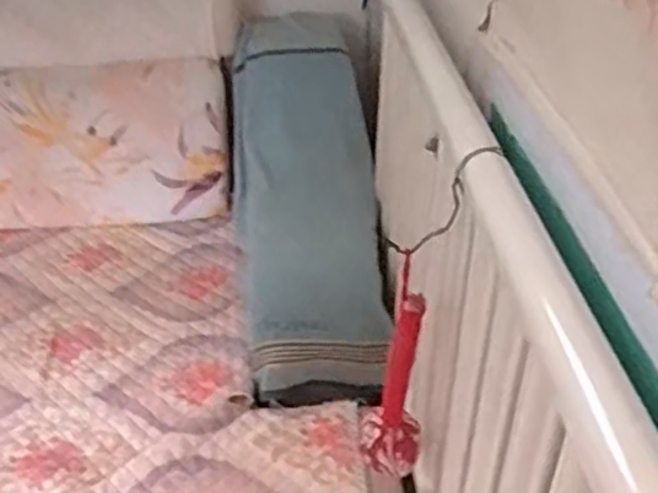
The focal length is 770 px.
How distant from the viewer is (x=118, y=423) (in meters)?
1.151

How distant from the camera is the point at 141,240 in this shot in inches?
59.15

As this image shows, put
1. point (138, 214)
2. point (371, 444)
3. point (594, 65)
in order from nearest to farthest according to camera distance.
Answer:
point (594, 65) < point (371, 444) < point (138, 214)

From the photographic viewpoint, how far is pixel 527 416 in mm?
625

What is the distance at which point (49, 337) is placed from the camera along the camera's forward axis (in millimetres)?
1283

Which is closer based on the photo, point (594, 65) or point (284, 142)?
point (594, 65)

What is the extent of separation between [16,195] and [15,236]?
0.298 ft

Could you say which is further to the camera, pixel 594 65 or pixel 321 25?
pixel 321 25

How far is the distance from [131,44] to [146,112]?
0.328 meters

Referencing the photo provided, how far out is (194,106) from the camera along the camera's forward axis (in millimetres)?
1451

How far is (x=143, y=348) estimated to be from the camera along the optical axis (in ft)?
4.224

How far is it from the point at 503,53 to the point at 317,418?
602mm

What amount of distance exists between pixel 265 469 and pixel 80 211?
69.1 cm

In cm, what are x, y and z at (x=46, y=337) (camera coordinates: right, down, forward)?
(-48.7, 15.8, 128.1)

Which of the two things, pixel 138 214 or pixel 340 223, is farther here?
pixel 138 214

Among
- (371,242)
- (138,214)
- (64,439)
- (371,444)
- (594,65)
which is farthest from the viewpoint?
(138,214)

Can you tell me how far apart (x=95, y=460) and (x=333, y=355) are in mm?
389

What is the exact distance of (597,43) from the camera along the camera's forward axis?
2.051ft

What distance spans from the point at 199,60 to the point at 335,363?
63.0cm

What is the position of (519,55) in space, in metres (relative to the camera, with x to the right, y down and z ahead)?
(0.185, -0.188, 0.791)

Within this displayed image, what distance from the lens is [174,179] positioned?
1494mm

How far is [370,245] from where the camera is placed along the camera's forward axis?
48.45 inches

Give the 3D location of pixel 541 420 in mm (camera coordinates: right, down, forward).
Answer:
(157, 130, 602)
